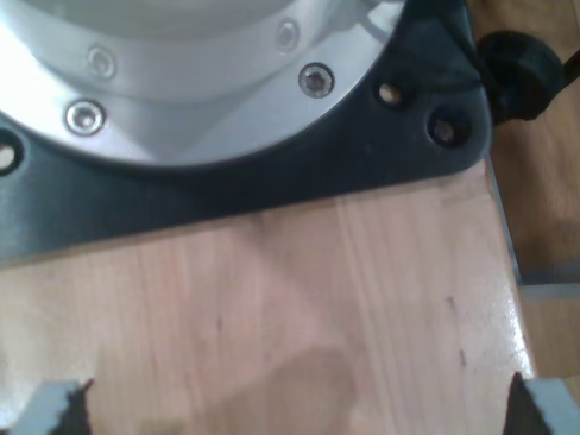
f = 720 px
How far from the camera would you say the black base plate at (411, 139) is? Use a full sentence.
The distance between the lens and the black base plate at (411, 139) is 0.179 meters.
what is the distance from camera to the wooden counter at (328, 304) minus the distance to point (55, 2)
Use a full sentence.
In this image, the wooden counter at (328, 304) is behind point (55, 2) by roughly 0.085 meters.
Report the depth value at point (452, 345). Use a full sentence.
The distance between the lens and point (452, 345) is 0.181 meters.
